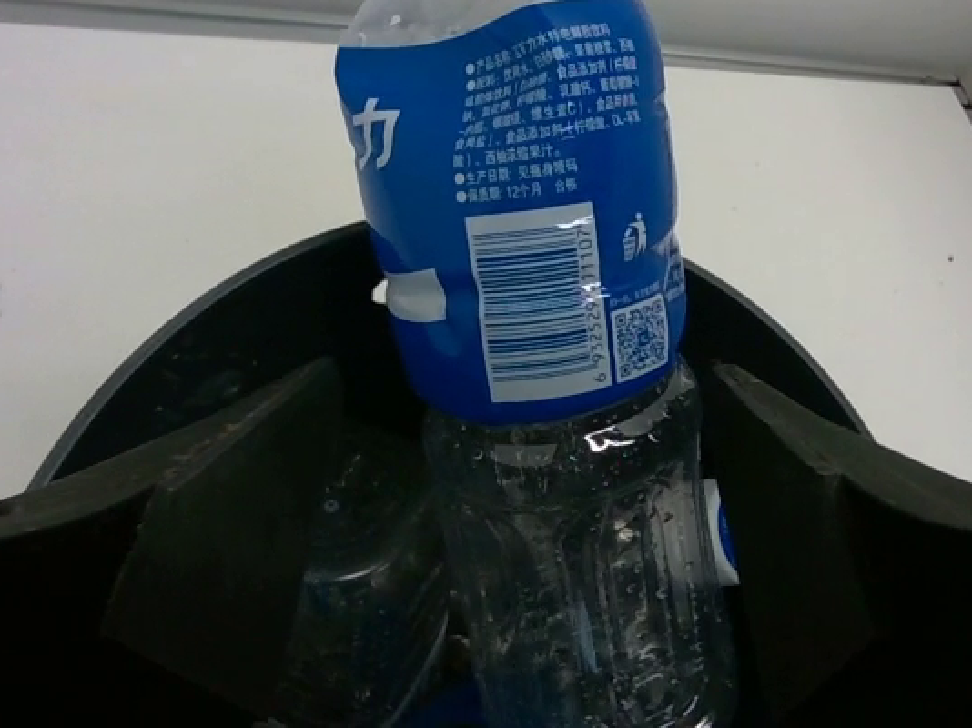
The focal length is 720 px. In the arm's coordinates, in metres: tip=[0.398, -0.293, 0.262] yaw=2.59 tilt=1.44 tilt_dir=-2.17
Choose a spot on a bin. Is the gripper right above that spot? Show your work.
Bin: at (233, 292)
Going straight down, the gripper lands at: (518, 380)
Error right in the picture ≈ -0.061 m
Error up in the picture ≈ 0.020 m
Picture right, in the arm's axes = (cos(yaw), sin(yaw)) = (cos(2.59), sin(2.59)) = (-0.852, 0.524)
Picture up, in the arm's axes = (-sin(yaw), cos(yaw)) = (-0.524, -0.852)
Move = error right * picture right + error up * picture up = -0.061 * (-0.852, 0.524) + 0.020 * (-0.524, -0.852) = (0.041, -0.049) m
Target = tip + move = (0.398, -0.293) + (0.041, -0.049) = (0.439, -0.342) m
Distance to move = sqrt(0.041^2 + (-0.049)^2) = 0.064 m
Lined up (within 0.02 m)? 0.064 >= 0.02, so no
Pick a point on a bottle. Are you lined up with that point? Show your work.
Bottle: at (508, 219)
Going straight down, the gripper lands at: (518, 380)
Error right in the picture ≈ -0.013 m
Error up in the picture ≈ 0.007 m
Picture right, in the arm's axes = (cos(yaw), sin(yaw)) = (cos(2.59), sin(2.59)) = (-0.852, 0.524)
Picture up, in the arm's axes = (-sin(yaw), cos(yaw)) = (-0.524, -0.852)
Move = error right * picture right + error up * picture up = -0.013 * (-0.852, 0.524) + 0.007 * (-0.524, -0.852) = (0.007, -0.013) m
Target = tip + move = (0.398, -0.293) + (0.007, -0.013) = (0.405, -0.306) m
Distance to move = sqrt(0.007^2 + (-0.013)^2) = 0.015 m
Lined up (within 0.02 m)? 0.015 < 0.02, so yes
